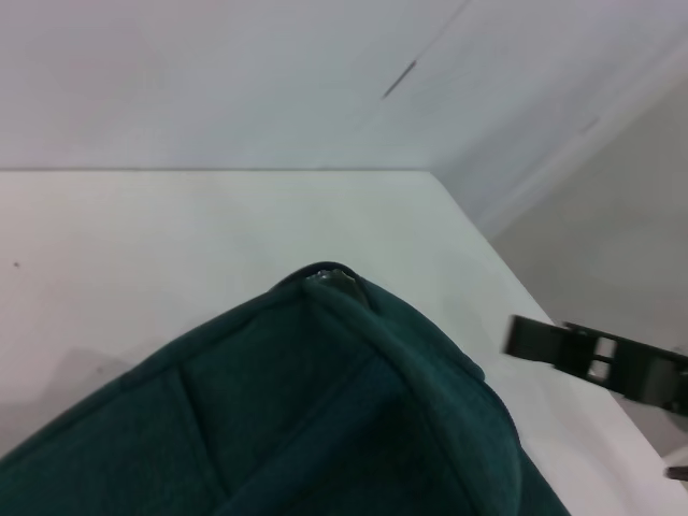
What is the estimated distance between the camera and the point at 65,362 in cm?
35.4

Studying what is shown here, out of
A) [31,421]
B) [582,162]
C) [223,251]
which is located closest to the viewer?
[31,421]

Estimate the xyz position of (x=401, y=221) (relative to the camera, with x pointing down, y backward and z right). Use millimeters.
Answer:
(-45, -746, 73)

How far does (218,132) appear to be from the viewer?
1.659 feet

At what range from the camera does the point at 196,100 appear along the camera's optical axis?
453mm

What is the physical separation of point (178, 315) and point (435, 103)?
39.2 centimetres

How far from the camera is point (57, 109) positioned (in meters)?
0.387

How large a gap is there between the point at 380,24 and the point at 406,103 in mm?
160

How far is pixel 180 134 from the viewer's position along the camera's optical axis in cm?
47.9

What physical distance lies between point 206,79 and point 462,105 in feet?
1.247

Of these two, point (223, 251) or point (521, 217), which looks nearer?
point (223, 251)

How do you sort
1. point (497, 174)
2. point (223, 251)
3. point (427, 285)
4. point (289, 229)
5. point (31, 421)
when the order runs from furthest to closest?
point (497, 174), point (427, 285), point (289, 229), point (223, 251), point (31, 421)

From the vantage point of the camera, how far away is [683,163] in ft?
4.463

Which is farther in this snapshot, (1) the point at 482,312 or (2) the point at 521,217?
(2) the point at 521,217

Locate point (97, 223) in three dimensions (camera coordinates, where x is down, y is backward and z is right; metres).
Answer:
(-0.025, -0.434, -0.158)

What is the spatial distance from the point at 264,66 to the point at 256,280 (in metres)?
0.159

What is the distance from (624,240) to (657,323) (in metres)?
0.189

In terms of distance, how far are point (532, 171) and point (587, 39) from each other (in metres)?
0.449

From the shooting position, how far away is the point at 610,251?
1436mm

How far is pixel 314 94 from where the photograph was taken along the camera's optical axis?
0.535 m

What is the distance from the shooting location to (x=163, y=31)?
1.246 ft

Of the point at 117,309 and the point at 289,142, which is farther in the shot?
the point at 289,142

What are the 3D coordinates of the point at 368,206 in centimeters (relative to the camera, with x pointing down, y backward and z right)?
(-5.9, -71.2, 3.4)
